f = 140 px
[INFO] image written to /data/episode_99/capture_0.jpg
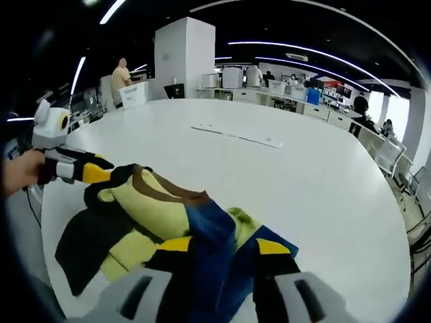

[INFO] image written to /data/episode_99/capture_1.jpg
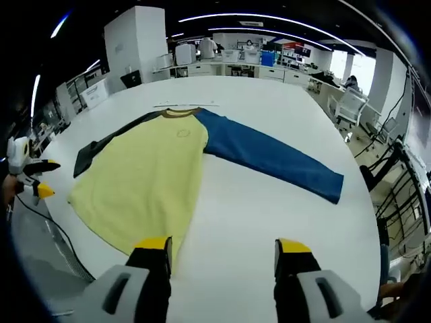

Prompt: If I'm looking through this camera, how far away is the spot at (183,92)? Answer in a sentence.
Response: The z-distance from the camera to the spot at (183,92) is 602 millimetres.

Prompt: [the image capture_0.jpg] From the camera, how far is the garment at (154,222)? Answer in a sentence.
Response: The garment at (154,222) appears at a camera distance of 136 millimetres.

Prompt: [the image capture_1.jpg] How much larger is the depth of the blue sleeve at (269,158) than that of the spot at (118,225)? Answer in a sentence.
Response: The depth offset of the blue sleeve at (269,158) relative to the spot at (118,225) is 92 millimetres.

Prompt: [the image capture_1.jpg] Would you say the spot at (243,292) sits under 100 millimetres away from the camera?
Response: Nope

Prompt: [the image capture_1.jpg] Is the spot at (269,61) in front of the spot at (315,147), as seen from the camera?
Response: Nope

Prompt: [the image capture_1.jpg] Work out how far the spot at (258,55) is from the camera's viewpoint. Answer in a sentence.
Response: The camera is separated from the spot at (258,55) by 1595 millimetres.

